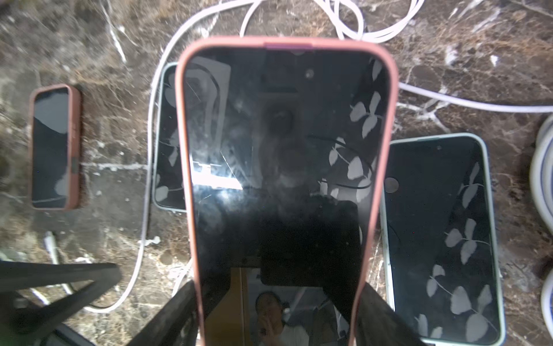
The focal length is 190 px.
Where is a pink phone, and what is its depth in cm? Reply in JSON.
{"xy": [296, 85], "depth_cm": 6.7}
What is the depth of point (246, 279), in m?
0.089
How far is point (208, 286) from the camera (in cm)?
8.7
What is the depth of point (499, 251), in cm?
15.3
